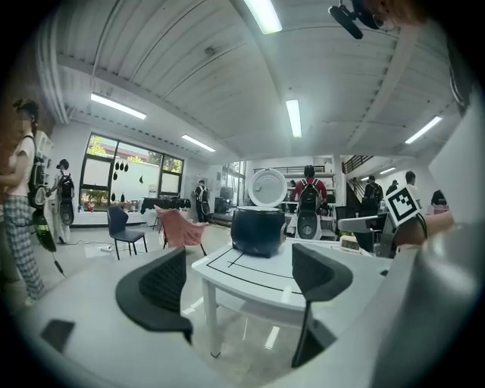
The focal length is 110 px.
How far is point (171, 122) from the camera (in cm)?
225.7
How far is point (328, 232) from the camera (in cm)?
277.9
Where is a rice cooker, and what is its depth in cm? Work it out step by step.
Position in the image: (258, 226)
Opposite edges: (234, 210), (284, 214)
Size in pixels = √((284 - 234)² + (214 - 210)²) = 50 px
Physical size ≈ 24.1 cm
Distance = focal length × physical size / size in pixels = 110 × 24.1 / 50 = 53.0 cm
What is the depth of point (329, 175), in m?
2.928
